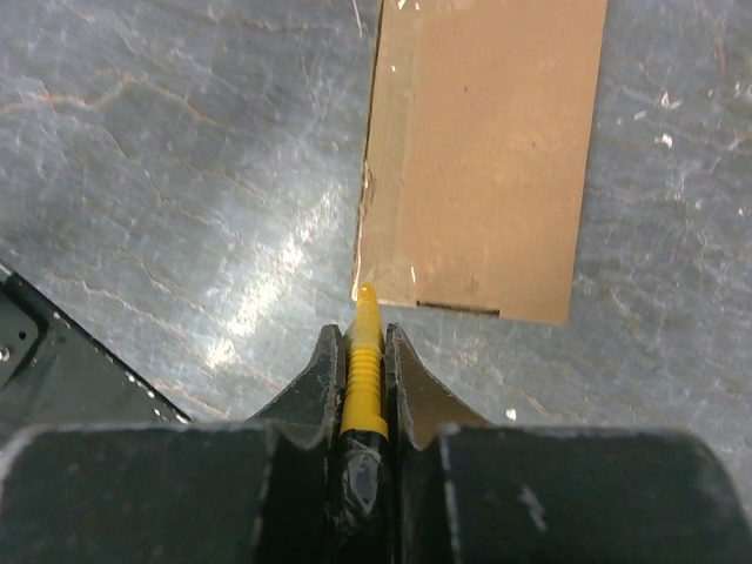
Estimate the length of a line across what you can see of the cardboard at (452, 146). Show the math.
Actual span ≈ 12.7 cm
Edge pixels: (369, 136), (585, 162)
Apparent span = √((585 − 369)² + (162 − 136)²) = 218 px
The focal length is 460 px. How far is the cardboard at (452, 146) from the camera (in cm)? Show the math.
Distance from the camera = focal length × actual span ÷ apparent span = 460 × 12.7 ÷ 218 = 26.8 cm
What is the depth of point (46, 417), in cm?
34.6
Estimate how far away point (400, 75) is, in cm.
27.4
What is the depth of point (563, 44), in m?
0.261
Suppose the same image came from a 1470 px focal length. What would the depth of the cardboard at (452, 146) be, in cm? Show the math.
Distance from the camera = focal length × actual span ÷ apparent span = 1470 × 12.7 ÷ 218 = 85.6 cm
